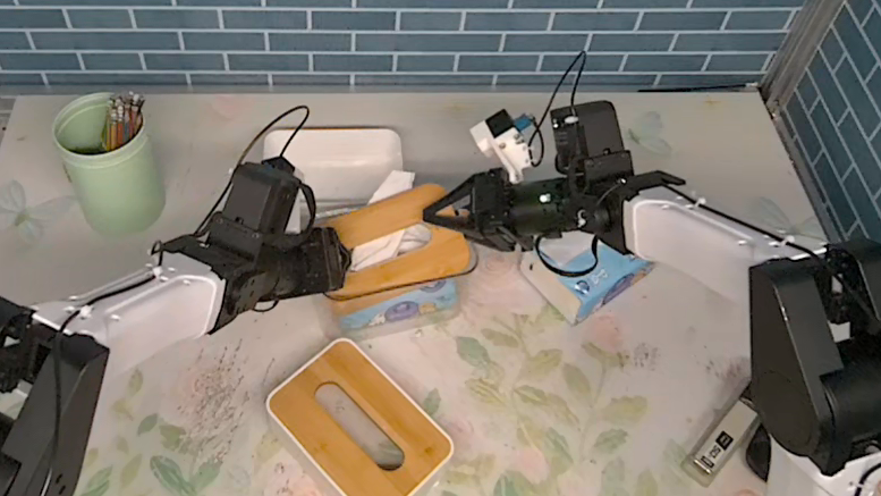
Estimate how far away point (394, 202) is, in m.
0.968
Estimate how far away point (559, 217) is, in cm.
83.9
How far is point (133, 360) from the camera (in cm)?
58.4
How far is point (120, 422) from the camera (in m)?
0.916
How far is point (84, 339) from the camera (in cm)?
51.3
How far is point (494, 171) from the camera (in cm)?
85.9
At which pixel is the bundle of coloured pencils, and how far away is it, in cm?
(124, 112), 95.8 cm
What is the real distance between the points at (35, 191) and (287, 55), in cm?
39.6
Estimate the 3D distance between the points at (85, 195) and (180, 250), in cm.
36.9
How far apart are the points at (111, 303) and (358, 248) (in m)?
0.414
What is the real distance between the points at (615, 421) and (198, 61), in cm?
74.7
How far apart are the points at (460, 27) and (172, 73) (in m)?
0.431
